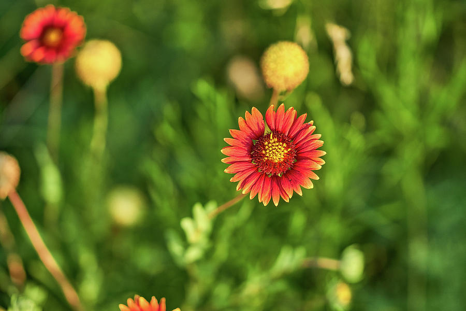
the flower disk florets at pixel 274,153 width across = 2 cm
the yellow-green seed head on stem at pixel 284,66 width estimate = 3 cm
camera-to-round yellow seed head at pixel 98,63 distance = 36 cm
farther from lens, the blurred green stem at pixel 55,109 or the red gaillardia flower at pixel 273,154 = the blurred green stem
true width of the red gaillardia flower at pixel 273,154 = 5 cm
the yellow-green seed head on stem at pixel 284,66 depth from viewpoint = 31 cm
